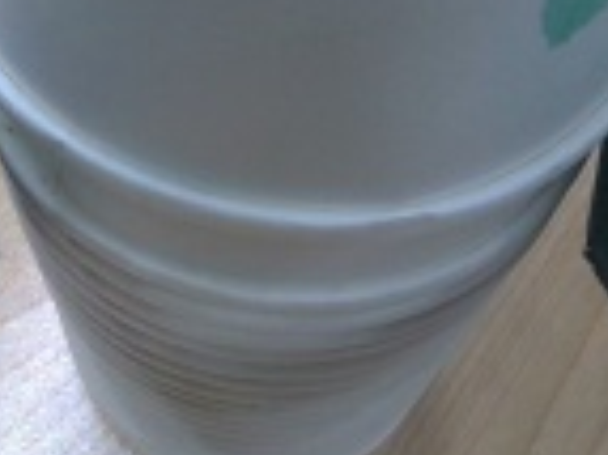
Has the spot at 329,287 got more than 130 mm of space between it and the camera? Format: JSON
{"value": false}

the depth at the spot at 14,278 in millimeters? Format: JSON
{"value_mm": 188}

What's the depth of the spot at 6,338 in this frame in millimeters? Format: JSON
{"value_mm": 183}

depth of the spot at 6,350
In millimeters, please. Format: JSON
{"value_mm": 182}

Where along the depth axis is the spot at 53,82, counting from the camera in millimeters? Format: JSON
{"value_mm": 68}

